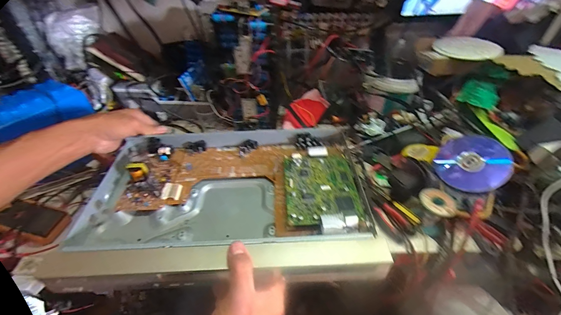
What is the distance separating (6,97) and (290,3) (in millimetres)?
677

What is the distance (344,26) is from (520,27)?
423 millimetres

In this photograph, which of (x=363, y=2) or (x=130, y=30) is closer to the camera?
(x=363, y=2)

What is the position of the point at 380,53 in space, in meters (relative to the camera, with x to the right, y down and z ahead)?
(0.279, -0.291, 0.737)

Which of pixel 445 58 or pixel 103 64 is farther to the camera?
pixel 103 64

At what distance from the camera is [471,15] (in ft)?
2.277

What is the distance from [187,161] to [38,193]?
32.4 cm

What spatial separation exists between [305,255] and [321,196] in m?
0.115

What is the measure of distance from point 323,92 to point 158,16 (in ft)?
1.883

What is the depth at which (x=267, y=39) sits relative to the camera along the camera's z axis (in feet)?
1.848

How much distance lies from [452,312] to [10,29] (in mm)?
1163

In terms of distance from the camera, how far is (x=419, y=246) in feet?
1.585

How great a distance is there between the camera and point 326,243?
1.073 ft

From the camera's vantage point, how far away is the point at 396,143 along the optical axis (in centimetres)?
64.8

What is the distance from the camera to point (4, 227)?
1.590 feet

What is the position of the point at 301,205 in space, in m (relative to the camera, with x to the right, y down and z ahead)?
(0.032, 0.072, 0.399)

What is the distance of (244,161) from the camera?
497 millimetres

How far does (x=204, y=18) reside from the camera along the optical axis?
2.106 feet

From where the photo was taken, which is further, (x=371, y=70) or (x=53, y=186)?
(x=371, y=70)

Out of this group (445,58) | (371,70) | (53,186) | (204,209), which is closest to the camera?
(204,209)

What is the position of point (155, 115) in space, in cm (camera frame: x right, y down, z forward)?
(-36.2, -12.3, 76.4)

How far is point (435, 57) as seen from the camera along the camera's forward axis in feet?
2.094

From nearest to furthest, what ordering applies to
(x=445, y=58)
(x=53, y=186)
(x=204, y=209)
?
(x=204, y=209) < (x=53, y=186) < (x=445, y=58)
